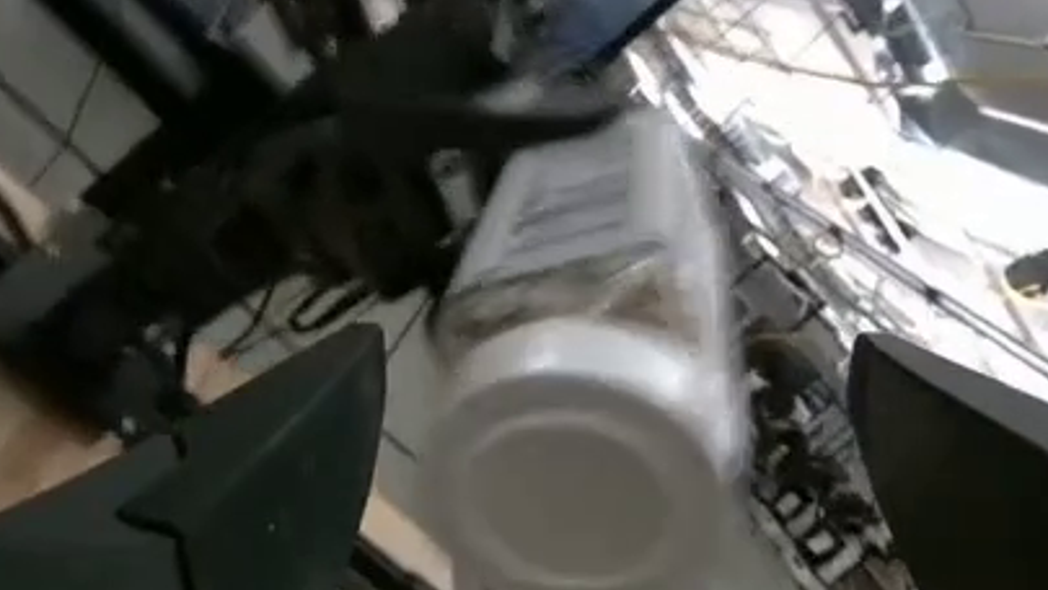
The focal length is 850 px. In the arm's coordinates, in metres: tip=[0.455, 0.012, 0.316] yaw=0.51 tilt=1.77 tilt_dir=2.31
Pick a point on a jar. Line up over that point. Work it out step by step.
Jar: at (583, 348)
Spot straight below the gripper: (602, 384)
Error right in the picture ≈ -0.004 m
Error up in the picture ≈ 0.005 m
Picture right, in the arm's axes = (cos(yaw), sin(yaw)) = (cos(0.51), sin(0.51)) = (0.873, 0.488)
Picture up, in the arm's axes = (-sin(yaw), cos(yaw)) = (-0.488, 0.873)
Move = error right × picture right + error up × picture up = -0.004 × (0.873, 0.488) + 0.005 × (-0.488, 0.873) = (-0.006, 0.002) m
Target = tip + move = (0.455, 0.012) + (-0.006, 0.002) = (0.449, 0.014) m
Length of the move = √((-0.006)² + 0.002²) = 0.006 m
Lined up before the move (within 0.02 m)? 0.006 < 0.02, so yes
